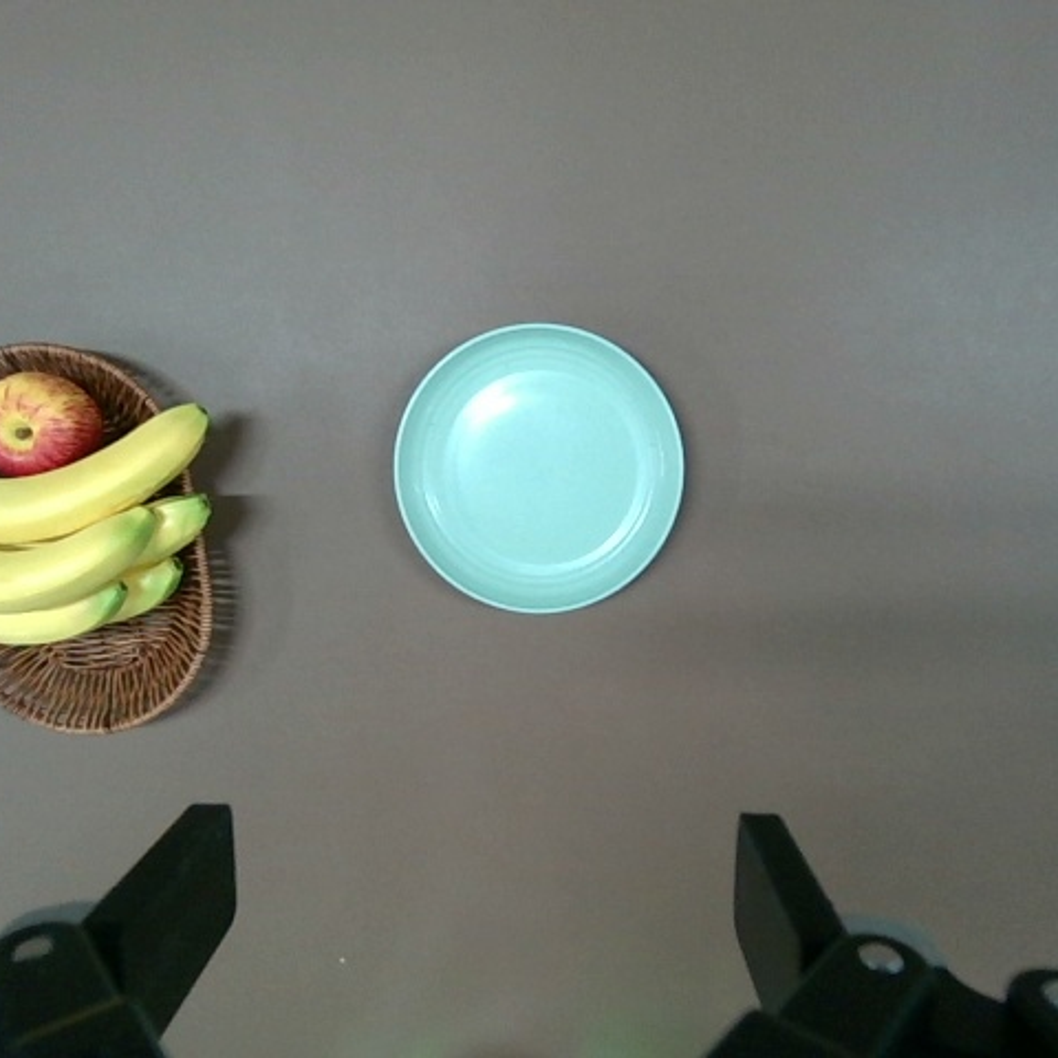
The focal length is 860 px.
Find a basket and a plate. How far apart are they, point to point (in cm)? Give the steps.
Basket: pixel (93, 673), depth ≈ 63.6 cm
Plate: pixel (538, 468), depth ≈ 60.7 cm
Difference in the image plane ≈ 36.6 cm
Depth difference = 63.6 - 60.7 = 2.9 cm
Total distance = sqrt(difference in the image plane^2 + depth difference^2) = sqrt(36.6^2 + 2.9^2) = 36.7 cm
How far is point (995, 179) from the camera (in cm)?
56.9
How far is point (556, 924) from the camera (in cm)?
66.8
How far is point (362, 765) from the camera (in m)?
0.652
